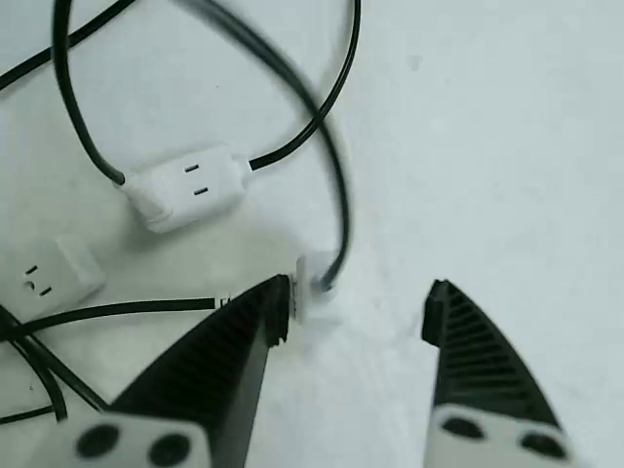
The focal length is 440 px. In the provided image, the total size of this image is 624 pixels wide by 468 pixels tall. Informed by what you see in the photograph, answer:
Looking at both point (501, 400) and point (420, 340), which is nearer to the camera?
point (501, 400)

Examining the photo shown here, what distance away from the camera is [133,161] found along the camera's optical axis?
218 mm

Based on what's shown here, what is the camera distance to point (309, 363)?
21.2 centimetres

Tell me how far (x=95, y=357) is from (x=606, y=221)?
25.5 centimetres

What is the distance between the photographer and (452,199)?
0.708 feet

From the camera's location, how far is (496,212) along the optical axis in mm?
215

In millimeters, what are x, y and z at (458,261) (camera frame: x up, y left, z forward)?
(-17, -74, 214)

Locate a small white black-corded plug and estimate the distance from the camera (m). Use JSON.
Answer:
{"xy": [314, 283], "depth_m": 0.212}

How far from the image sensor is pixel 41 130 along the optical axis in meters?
0.22

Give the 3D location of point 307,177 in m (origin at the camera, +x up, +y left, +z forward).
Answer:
(0.024, -0.001, 0.217)

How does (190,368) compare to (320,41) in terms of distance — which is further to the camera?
(320,41)

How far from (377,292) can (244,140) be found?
99 mm

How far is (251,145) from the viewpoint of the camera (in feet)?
0.71

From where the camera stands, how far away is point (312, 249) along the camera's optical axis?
0.21 m

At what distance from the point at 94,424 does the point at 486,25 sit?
23.3 centimetres

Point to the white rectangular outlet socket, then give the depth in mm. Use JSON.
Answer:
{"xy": [190, 186], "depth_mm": 197}

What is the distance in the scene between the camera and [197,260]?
21.5cm

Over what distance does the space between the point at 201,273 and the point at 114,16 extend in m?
0.14
